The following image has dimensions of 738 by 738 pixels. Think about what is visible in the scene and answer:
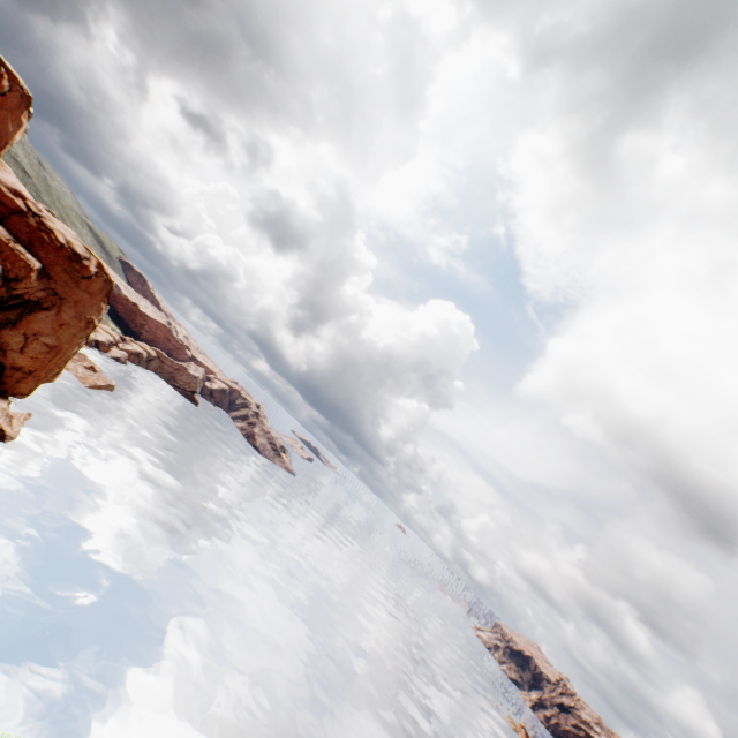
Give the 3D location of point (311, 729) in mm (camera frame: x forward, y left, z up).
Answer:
(38750, 5994, -37842)

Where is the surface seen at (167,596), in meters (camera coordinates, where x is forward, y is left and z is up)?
(38.56, 21.03, -23.80)

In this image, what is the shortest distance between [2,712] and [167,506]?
3377cm

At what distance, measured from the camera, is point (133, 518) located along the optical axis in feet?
148

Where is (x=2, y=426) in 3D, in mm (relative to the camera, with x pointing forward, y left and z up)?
(38656, 38354, -5980)

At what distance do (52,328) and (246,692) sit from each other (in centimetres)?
4736

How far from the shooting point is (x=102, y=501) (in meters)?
43.2

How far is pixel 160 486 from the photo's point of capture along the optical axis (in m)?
57.2

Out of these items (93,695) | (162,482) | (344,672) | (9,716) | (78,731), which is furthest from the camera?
(162,482)

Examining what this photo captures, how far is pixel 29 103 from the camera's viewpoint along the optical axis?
126 feet

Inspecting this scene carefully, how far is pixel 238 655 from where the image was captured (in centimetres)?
3941

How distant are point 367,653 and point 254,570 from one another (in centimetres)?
2629

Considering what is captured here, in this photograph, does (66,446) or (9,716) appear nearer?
(9,716)

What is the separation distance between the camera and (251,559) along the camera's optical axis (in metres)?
60.3

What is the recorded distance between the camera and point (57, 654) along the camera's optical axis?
84.2ft

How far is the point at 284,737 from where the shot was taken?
115ft

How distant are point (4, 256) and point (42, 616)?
1413 inches

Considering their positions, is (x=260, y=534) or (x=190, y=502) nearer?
(x=190, y=502)

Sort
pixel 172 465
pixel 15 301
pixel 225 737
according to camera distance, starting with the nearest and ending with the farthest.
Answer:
pixel 225 737, pixel 15 301, pixel 172 465

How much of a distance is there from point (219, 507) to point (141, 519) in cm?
2244

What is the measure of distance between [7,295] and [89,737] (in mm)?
41467

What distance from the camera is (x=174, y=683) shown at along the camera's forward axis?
30812mm
